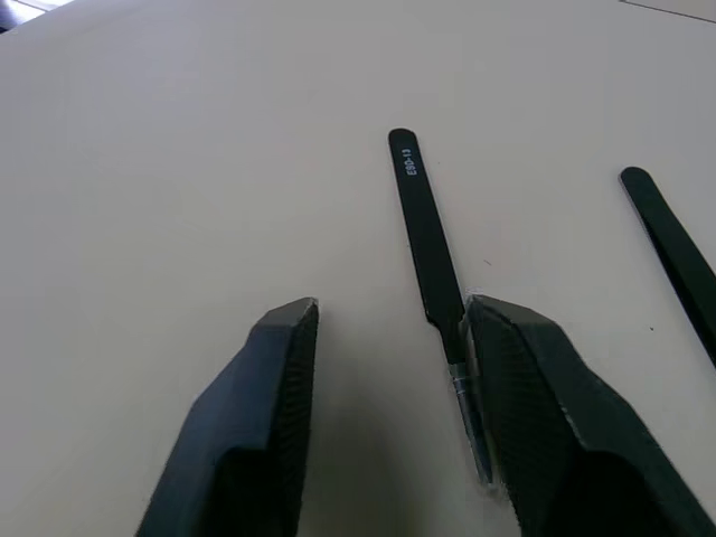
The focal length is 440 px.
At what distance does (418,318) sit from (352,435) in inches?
1.26

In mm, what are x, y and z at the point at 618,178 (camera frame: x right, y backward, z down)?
(83, -139, -28)

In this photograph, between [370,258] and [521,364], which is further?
[370,258]

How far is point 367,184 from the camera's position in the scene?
135mm

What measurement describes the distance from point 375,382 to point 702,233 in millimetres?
105

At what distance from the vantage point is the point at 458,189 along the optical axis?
134mm

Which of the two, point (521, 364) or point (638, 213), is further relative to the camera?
point (638, 213)

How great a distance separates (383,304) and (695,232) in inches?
3.72

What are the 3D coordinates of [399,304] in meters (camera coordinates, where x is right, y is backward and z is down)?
(0.010, -0.109, 0.009)

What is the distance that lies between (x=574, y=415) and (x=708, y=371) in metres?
0.067

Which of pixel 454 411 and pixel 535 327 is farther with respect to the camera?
pixel 454 411

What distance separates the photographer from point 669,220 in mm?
125

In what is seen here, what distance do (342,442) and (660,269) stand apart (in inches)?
3.78

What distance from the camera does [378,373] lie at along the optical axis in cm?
9.7

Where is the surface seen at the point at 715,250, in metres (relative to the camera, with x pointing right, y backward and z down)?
(0.100, -0.121, -0.005)

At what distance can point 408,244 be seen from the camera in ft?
0.396

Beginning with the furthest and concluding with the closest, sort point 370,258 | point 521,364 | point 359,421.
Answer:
point 370,258, point 359,421, point 521,364

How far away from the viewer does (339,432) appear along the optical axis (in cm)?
8.9

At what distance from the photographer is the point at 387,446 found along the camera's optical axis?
0.088 m

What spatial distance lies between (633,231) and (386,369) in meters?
0.085

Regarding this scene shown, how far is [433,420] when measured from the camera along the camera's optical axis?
0.091 meters

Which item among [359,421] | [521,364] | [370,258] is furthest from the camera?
[370,258]

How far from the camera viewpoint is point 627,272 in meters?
0.117
